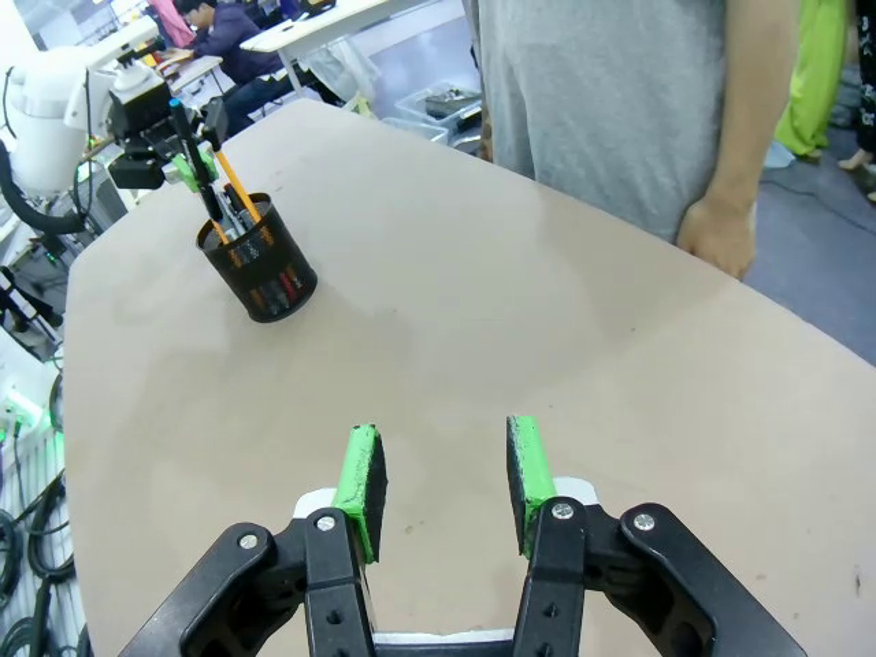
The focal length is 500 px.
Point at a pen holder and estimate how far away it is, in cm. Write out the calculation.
Position in the image: (263, 266)
Endpoints: (226, 282), (293, 240)
Apparent span = √((293 - 226)² + (282 - 240)²) = 79 px
Actual span ≈ 7.4 cm
Depth = focal length · actual span / apparent span = 500 · 7.4 / 79 = 46.8 cm
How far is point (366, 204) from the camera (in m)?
0.55
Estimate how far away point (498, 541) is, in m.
0.27
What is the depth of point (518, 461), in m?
0.13
